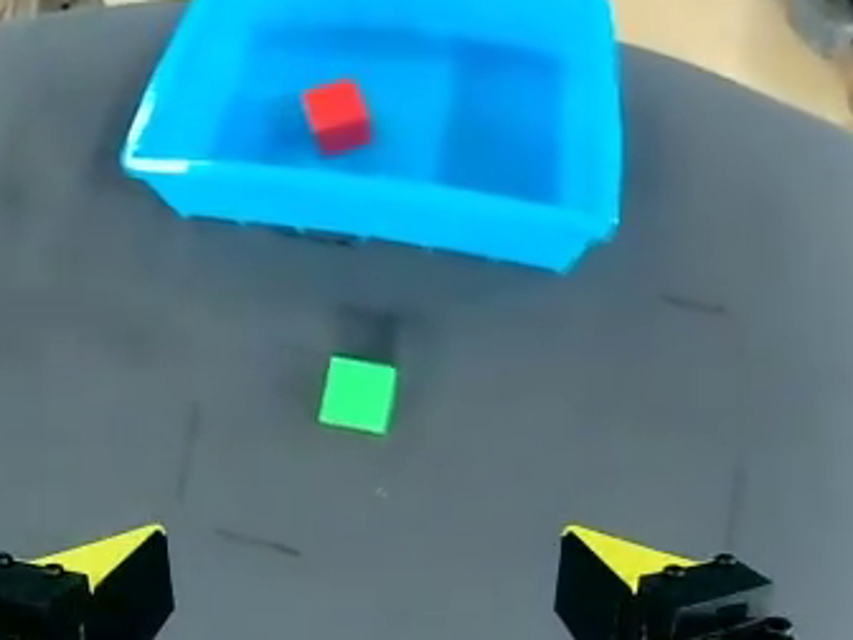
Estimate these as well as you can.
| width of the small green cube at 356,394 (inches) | 1.2 |
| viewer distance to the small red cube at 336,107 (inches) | 10.3 |
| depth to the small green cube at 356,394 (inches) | 9.4 |
